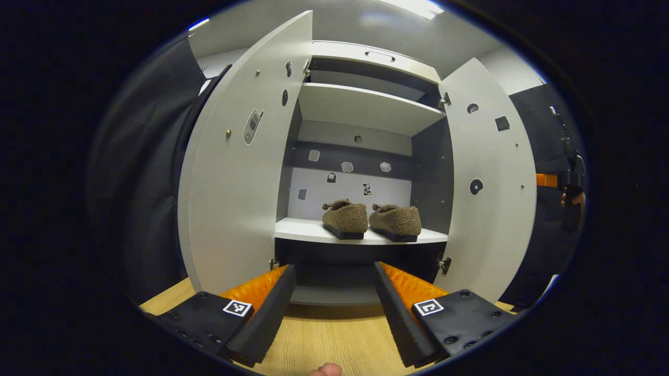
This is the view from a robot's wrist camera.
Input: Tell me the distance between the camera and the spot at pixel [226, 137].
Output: roughly 12.0 centimetres
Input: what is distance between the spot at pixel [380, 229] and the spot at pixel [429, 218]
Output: roughly 24.5 centimetres
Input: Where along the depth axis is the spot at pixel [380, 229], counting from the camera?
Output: roughly 39.0 centimetres
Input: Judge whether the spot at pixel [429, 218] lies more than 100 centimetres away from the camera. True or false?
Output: false
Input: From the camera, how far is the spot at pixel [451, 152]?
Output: roughly 40.3 centimetres
